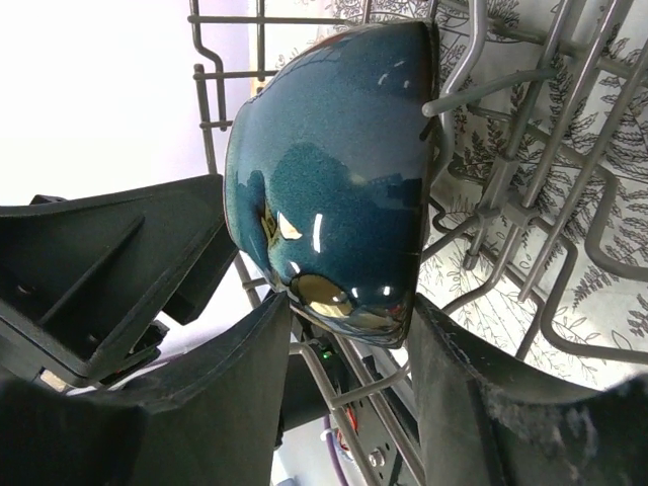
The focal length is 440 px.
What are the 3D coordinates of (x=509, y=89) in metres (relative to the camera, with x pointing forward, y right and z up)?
(0.165, 0.072, 0.059)

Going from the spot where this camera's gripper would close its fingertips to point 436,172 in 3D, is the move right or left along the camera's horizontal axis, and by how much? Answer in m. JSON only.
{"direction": "right", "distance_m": 0.022}

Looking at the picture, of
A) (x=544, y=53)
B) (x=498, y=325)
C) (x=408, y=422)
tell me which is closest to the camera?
(x=544, y=53)

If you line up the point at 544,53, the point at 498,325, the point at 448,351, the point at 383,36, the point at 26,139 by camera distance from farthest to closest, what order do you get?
the point at 26,139, the point at 498,325, the point at 544,53, the point at 383,36, the point at 448,351

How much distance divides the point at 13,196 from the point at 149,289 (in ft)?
1.451

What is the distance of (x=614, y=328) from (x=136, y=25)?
497 mm

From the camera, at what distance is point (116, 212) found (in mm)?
164

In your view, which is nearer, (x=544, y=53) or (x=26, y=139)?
(x=544, y=53)

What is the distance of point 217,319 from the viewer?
0.706 metres

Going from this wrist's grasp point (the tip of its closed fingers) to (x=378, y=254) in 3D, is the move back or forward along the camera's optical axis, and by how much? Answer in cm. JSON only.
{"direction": "back", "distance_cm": 3.1}

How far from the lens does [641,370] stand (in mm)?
139

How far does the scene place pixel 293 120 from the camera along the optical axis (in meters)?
0.125

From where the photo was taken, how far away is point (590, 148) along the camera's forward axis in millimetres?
140

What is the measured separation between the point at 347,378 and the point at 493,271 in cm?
21.1

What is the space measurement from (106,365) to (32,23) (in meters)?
0.415

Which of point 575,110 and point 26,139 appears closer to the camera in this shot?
point 575,110

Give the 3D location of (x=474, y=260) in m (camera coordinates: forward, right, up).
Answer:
(0.202, 0.071, -0.008)

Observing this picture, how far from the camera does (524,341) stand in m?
0.184

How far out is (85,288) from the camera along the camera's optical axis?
0.161m

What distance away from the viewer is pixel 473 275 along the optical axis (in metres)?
0.208

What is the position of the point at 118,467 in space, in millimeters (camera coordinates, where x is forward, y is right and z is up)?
(47, -22, -24)

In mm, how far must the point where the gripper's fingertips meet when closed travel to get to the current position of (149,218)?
79

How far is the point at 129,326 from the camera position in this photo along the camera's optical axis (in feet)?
0.512

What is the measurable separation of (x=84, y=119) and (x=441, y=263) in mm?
435

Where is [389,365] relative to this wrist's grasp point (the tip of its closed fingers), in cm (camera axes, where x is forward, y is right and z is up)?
(16.5, 4.0, -6.8)

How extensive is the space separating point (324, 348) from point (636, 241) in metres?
0.276
